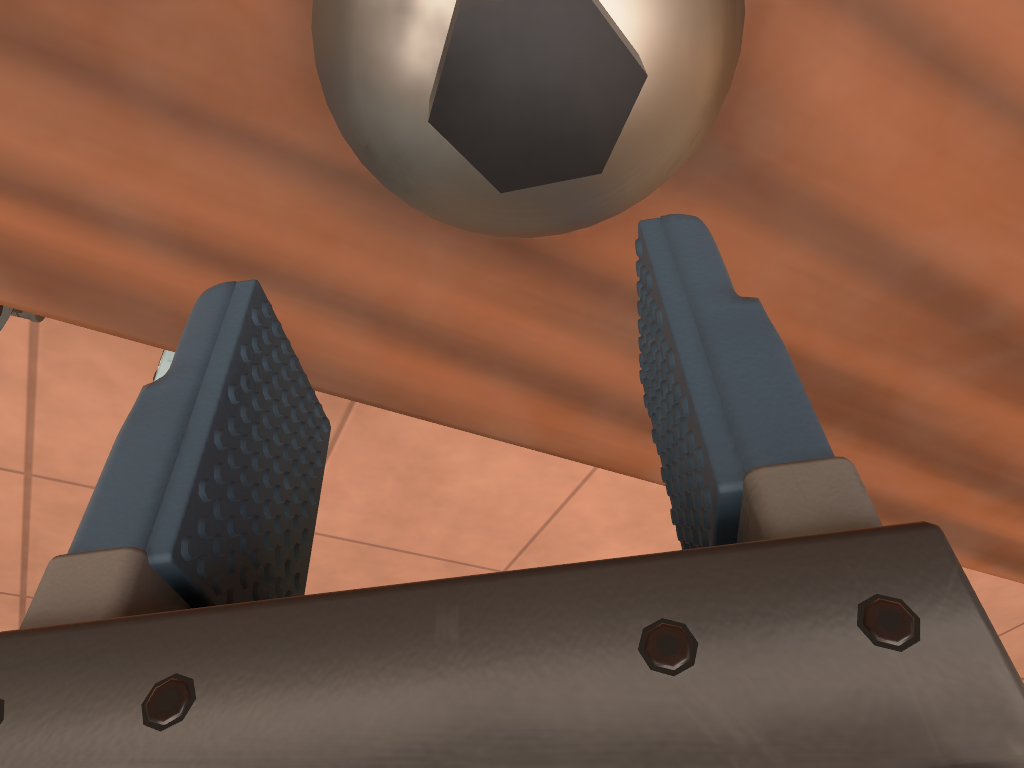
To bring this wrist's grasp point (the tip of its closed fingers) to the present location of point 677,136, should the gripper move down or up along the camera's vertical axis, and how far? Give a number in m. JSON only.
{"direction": "up", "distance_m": 0.051}

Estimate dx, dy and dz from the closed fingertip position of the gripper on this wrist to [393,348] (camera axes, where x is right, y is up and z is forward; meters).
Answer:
(-0.037, 0.005, 0.152)

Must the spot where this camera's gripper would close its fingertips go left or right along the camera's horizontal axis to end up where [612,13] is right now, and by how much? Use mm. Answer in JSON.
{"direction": "right", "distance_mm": 30}

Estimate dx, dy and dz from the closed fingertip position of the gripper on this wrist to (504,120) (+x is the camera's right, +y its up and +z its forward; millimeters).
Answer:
(6, 48, 28)

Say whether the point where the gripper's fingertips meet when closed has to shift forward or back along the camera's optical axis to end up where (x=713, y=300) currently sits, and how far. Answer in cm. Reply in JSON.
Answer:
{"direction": "back", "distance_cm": 3.2}

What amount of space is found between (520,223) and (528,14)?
5.8cm

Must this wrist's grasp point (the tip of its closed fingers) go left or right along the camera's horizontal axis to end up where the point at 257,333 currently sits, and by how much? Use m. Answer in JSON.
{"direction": "left", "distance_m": 0.032}

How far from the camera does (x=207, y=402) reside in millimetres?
100

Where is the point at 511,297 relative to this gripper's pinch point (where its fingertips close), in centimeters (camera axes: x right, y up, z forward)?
(0.8, 2.3, 13.7)

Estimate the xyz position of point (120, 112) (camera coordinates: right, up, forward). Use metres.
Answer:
(-0.113, 0.078, 0.212)

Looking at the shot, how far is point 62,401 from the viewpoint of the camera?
1.390 meters

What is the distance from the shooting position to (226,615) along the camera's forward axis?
0.226ft

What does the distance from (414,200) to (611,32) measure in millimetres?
68

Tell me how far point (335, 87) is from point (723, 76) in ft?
0.300

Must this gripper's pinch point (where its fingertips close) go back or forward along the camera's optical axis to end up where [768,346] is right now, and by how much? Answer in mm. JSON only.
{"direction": "back", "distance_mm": 40}

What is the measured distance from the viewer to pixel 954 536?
402mm

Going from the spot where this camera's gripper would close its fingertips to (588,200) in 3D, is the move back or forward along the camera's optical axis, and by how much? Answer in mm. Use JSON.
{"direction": "forward", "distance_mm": 60}

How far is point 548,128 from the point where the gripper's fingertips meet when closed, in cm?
5.8

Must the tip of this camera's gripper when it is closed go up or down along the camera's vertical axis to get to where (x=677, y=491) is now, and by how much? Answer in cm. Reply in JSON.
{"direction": "down", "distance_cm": 2.5}

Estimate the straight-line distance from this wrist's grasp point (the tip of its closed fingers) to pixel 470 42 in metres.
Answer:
0.062
